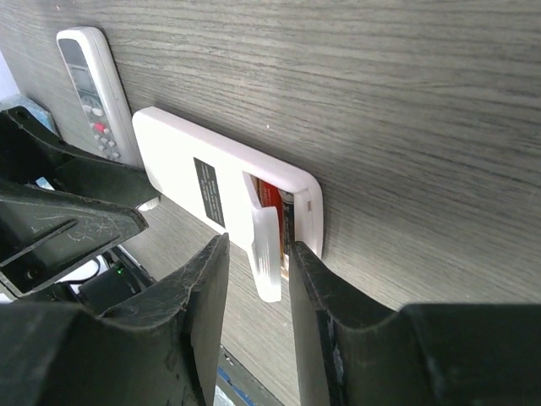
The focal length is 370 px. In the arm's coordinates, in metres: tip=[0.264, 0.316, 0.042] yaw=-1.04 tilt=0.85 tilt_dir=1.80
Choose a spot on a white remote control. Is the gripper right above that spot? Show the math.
White remote control: at (82, 44)
Where the gripper would land: (257, 245)
Offset right in the image: about -0.169 m
Offset up in the image: about 0.046 m
Image right, in the arm's axes = (cos(yaw), sin(yaw)) = (cos(-1.04), sin(-1.04)) = (0.506, -0.862)
Image up, in the arm's axes = (-sin(yaw), cos(yaw)) = (0.862, 0.506)
Move = offset right * image right + offset up * image up = -0.169 * (0.506, -0.862) + 0.046 * (0.862, 0.506) = (-0.046, 0.169) m
Goal = tip + move = (0.264, 0.316) + (-0.046, 0.169) = (0.218, 0.485) m
Length of the move = sqrt((-0.046)^2 + 0.169^2) = 0.175 m
Lined up (within 0.02 m)? 0.175 >= 0.02, so no
